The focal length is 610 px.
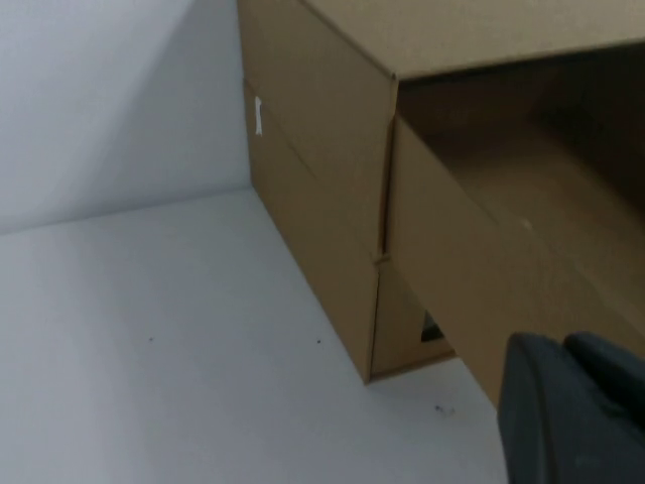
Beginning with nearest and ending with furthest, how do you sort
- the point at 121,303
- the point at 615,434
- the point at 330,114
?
the point at 615,434
the point at 330,114
the point at 121,303

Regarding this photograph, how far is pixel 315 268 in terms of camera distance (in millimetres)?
588

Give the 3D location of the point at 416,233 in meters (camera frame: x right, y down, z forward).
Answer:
(0.063, -0.010, 0.382)

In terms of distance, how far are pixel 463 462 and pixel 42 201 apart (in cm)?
51.3

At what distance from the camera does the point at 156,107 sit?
657 mm

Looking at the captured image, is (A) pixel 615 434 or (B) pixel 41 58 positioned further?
(B) pixel 41 58

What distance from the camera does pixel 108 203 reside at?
27.89 inches

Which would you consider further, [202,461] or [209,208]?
[209,208]

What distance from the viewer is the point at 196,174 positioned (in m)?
0.724

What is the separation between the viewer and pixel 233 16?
0.621 meters

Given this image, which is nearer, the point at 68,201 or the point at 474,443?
the point at 474,443

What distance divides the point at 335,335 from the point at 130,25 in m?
0.357

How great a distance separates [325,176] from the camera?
0.496 m

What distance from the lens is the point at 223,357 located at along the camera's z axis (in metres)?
0.557

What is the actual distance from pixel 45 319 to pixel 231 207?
24.5cm

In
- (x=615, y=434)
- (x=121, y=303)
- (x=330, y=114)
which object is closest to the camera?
(x=615, y=434)

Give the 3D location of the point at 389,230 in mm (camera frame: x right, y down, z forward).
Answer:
(50, -14, 417)

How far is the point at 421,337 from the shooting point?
50.5 cm

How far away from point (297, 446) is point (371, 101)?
0.271 m

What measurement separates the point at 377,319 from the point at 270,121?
9.67 inches

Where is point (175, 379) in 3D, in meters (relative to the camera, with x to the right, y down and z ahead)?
(-0.123, 0.114, 0.539)

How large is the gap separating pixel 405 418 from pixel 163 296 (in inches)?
10.88

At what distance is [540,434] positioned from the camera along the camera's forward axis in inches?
3.03
